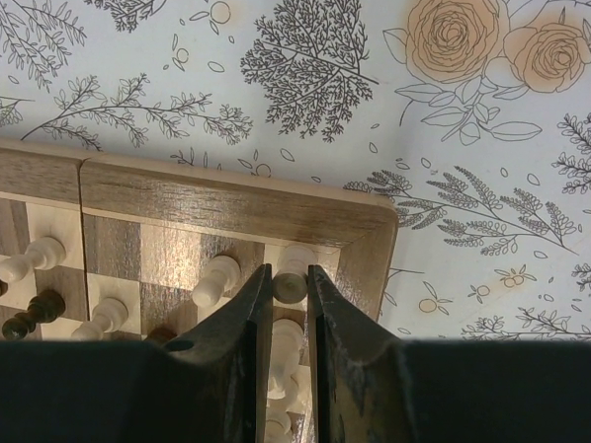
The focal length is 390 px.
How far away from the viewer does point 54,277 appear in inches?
7.62

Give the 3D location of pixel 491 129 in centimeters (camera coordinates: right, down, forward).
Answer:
(8.6, -4.0, 16.9)

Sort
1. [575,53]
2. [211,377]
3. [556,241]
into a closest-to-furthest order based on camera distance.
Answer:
[211,377]
[575,53]
[556,241]

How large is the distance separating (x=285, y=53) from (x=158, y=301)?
0.13 m

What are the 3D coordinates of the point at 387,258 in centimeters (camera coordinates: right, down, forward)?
(4.0, 1.6, 16.7)

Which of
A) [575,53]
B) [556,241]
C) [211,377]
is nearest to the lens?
[211,377]

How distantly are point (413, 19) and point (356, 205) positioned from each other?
8.1 cm

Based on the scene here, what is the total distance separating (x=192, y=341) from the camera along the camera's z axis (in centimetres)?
7.7

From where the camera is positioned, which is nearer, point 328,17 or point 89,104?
point 328,17

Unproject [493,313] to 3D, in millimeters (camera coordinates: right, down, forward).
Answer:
(100, 46, 195)

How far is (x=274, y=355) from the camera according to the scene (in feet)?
0.52

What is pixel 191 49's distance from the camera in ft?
0.58

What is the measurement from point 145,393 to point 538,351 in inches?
1.35

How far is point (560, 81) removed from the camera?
16.0cm

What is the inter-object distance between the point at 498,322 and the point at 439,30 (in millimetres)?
142

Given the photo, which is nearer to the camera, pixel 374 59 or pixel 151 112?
pixel 374 59

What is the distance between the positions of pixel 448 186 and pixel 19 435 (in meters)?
0.18

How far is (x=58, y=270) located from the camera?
0.630 ft

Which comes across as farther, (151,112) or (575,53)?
(151,112)

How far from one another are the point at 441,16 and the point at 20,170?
0.652 ft

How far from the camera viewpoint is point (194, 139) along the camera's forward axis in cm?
18.9

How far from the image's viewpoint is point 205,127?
186 millimetres

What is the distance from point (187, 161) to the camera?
0.19 metres
